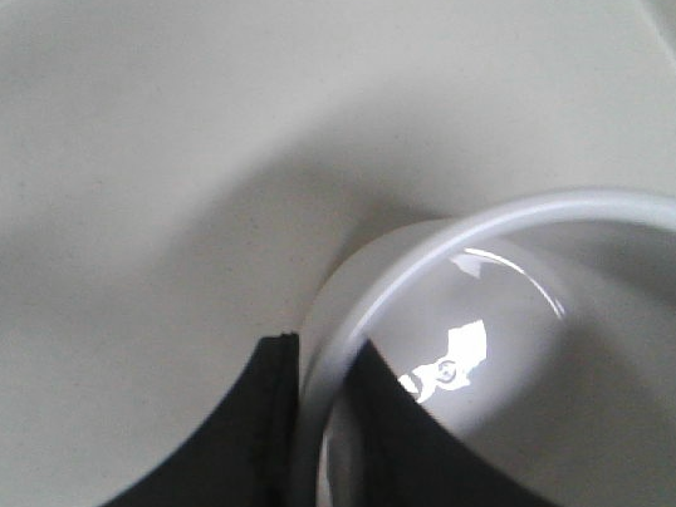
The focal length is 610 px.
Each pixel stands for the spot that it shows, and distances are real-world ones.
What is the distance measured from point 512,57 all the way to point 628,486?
12.5 centimetres

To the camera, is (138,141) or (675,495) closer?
(675,495)

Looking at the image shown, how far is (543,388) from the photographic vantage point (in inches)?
7.03

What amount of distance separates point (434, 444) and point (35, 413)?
0.391ft

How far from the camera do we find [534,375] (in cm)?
17.9

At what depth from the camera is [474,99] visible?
7.54 inches

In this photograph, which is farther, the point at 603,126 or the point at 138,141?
the point at 603,126

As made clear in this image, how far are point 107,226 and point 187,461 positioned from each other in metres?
0.102

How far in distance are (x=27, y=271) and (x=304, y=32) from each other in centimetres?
10.1

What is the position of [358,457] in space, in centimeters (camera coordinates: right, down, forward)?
(0.3, 2.9, 9.0)

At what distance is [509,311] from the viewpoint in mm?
175

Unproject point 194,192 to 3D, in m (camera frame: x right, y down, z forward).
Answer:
(-0.040, -0.017, 0.169)

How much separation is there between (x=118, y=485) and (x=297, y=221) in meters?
0.085

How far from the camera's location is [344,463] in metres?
0.099

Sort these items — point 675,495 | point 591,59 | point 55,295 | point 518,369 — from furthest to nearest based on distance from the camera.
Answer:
point 591,59, point 518,369, point 55,295, point 675,495

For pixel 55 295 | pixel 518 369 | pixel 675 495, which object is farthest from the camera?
pixel 518 369

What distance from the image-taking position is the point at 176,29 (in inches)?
6.62

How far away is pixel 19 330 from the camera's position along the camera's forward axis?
0.156 meters

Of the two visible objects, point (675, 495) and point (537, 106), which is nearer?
point (675, 495)

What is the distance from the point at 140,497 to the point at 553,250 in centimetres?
11.7

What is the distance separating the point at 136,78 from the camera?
16.5 cm

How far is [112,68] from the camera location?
0.163m

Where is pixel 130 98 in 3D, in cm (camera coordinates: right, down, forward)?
(-5.6, -4.2, 16.5)
